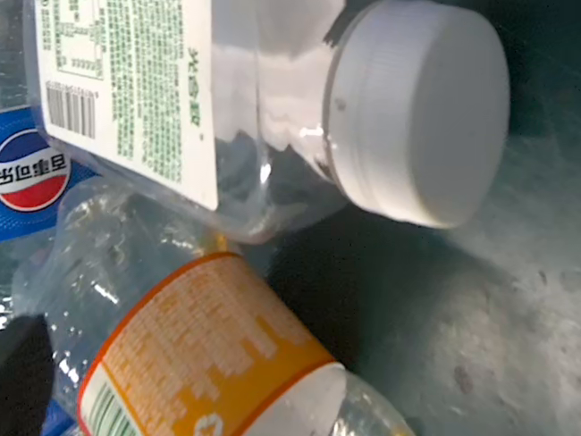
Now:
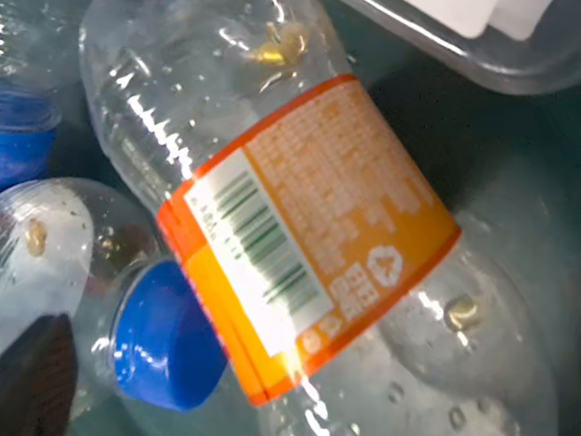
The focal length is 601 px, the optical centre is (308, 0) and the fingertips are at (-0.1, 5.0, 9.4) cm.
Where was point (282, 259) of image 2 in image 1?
out of view
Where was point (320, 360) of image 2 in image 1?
out of view
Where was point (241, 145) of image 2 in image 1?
[100, 359]
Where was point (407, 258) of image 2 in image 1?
[228, 419]
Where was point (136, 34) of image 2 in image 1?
[38, 288]
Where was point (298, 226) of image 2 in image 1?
[142, 418]
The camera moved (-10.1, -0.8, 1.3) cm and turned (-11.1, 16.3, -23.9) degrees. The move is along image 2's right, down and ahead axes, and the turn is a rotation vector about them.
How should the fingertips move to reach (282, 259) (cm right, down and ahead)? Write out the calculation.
In image 1: out of view, so can't triangulate
Depth by eye ≈ 11.4 cm
Right of the camera ≈ -0.5 cm
Down from the camera ≈ 4.6 cm
Offset = (right, down, depth) - fingertips = (-0.5, 4.6, 11.4) - (-0.1, 5.0, 9.4) = (-0.4, -0.4, 2.0) cm
Between the fingers? no
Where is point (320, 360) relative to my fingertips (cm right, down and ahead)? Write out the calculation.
In image 1: out of view, so can't triangulate
Depth by eye ≈ 10.9 cm
Right of the camera ≈ 0.2 cm
Down from the camera ≈ 6.1 cm
Offset = (right, down, depth) - fingertips = (0.2, 6.1, 10.9) - (-0.1, 5.0, 9.4) = (0.3, 1.1, 1.5) cm
Between the fingers? maybe
